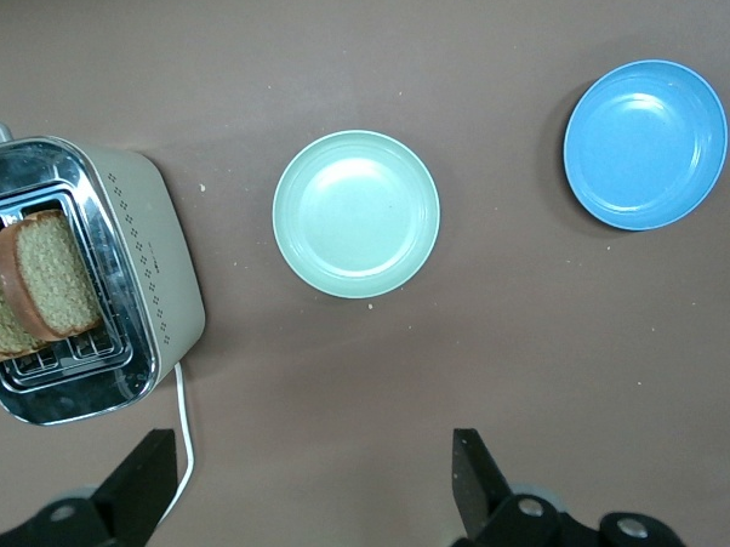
To measure how far the toaster is from the gripper, holding the tape's zero end at the toaster, which way would the tape run as seen from the camera, left or right?
right
Would nudging the toaster a little to the right in the camera's view make the gap between the toaster and the gripper larger or smaller?
smaller
